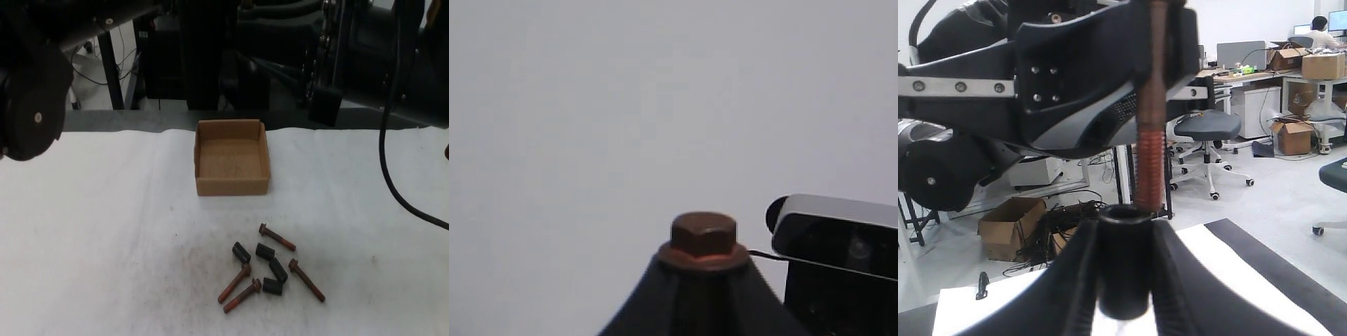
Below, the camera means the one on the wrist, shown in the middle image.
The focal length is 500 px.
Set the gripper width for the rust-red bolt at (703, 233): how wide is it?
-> 1.4 centimeters.
